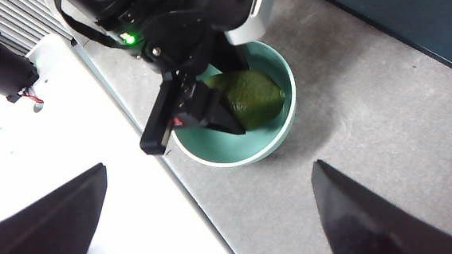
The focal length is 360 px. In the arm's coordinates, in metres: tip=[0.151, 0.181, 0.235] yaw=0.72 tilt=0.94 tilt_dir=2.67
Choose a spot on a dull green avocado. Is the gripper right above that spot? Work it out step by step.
Dull green avocado: pixel (255, 99)
Spot straight below the gripper: (326, 233)
Gap right in the image ~ -0.033 m
Gap up in the image ~ 0.099 m
Image right, in the arm's axes = (cos(yaw), sin(yaw)) = (cos(0.72), sin(0.72)) = (0.752, 0.659)
Image up, in the arm's axes = (-sin(yaw), cos(yaw)) = (-0.659, 0.752)
Move = gap right * image right + gap up * image up = -0.033 * (0.752, 0.659) + 0.099 * (-0.659, 0.752) = (-0.090, 0.053) m
New position = tip + move = (0.151, 0.181) + (-0.090, 0.053) = (0.061, 0.234) m
Length of the move = sqrt((-0.090)**2 + 0.053**2) = 0.104 m
Lined up (within 0.02 m)? 0.104 >= 0.02, so no
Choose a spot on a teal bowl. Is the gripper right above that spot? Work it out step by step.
Teal bowl: pixel (216, 149)
Spot straight below the gripper: (326, 233)
Gap right in the image ~ -0.086 m
Gap up in the image ~ 0.074 m
Image right, in the arm's axes = (cos(yaw), sin(yaw)) = (cos(0.72), sin(0.72)) = (0.752, 0.659)
Image up, in the arm's axes = (-sin(yaw), cos(yaw)) = (-0.659, 0.752)
Move = gap right * image right + gap up * image up = -0.086 * (0.752, 0.659) + 0.074 * (-0.659, 0.752) = (-0.113, -0.001) m
New position = tip + move = (0.151, 0.181) + (-0.113, -0.001) = (0.038, 0.180) m
Length of the move = sqrt((-0.113)**2 + (-0.001)**2) = 0.113 m
Lined up (within 0.02 m)? 0.113 >= 0.02, so no
